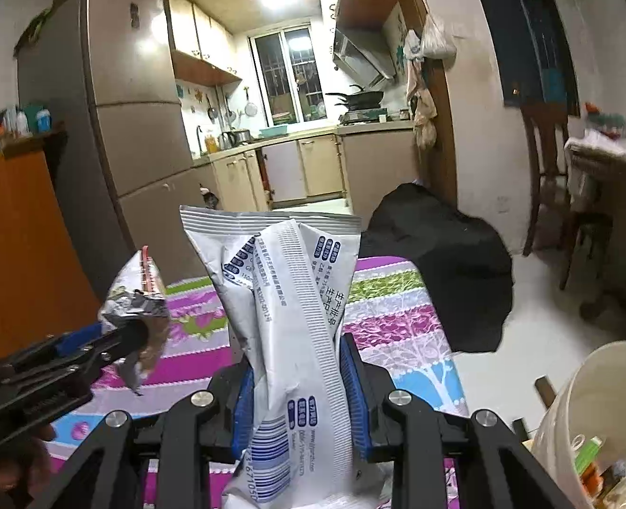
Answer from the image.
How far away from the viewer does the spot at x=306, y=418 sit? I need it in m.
0.08
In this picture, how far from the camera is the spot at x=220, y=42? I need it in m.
2.35
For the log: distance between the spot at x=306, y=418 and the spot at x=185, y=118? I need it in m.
2.94
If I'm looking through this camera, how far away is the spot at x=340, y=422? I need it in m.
0.08
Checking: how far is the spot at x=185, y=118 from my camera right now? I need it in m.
2.38
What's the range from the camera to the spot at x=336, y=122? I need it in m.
3.29
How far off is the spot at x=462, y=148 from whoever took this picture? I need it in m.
1.28
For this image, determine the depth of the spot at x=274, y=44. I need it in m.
2.94
